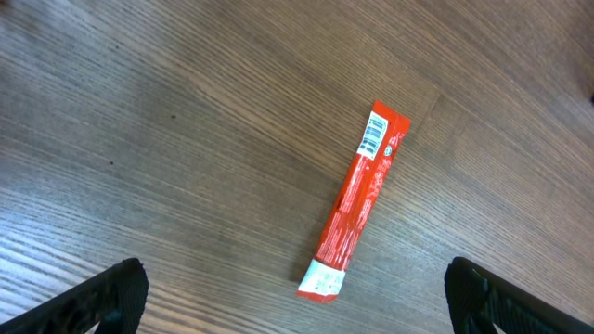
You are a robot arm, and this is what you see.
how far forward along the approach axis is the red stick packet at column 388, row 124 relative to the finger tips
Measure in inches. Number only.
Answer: 5.9
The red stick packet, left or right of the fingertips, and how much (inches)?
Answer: 2.7 right
